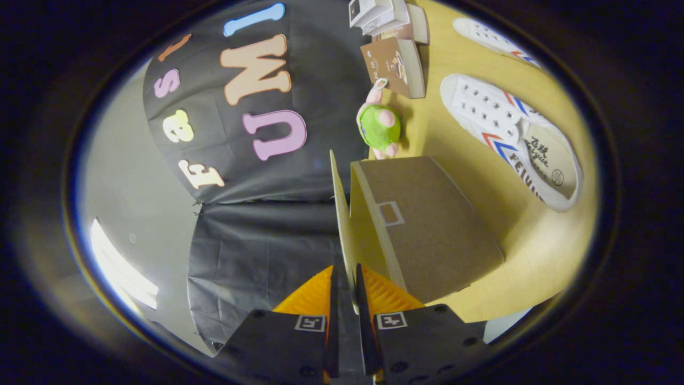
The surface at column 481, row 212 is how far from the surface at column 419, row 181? 12.3 centimetres or so.
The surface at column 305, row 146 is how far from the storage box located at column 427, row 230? 84.6 centimetres or so.
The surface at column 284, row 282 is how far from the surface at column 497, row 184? 95.4 centimetres or so.
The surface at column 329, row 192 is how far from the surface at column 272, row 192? 39.9 centimetres or so.
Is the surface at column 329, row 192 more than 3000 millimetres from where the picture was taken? no
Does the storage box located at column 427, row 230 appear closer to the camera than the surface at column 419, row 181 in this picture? yes
